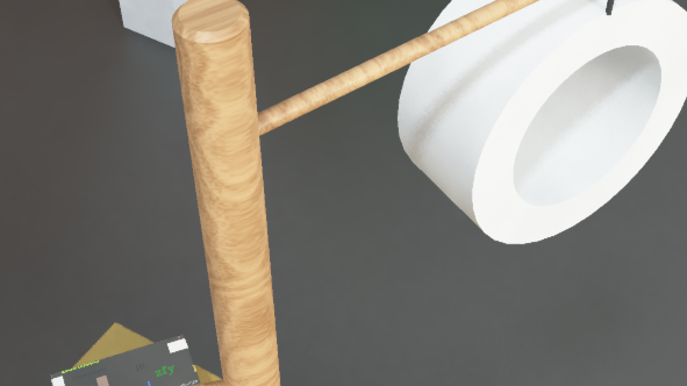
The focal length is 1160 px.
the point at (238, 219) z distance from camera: 13.9 in
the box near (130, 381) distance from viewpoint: 26.8 in
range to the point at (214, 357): 62.2 in
